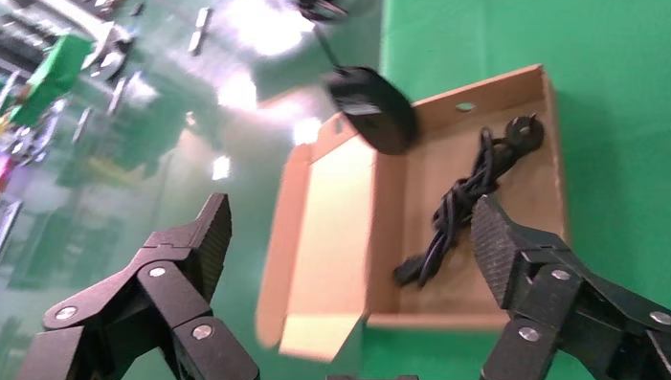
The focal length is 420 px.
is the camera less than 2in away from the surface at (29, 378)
nope
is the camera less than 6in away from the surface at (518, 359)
yep
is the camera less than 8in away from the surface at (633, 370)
yep
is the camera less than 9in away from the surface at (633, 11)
nope
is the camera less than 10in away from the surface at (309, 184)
nope
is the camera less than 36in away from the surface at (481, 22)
yep
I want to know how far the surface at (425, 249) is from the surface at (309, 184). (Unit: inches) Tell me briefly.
Somewhere around 7.9in.
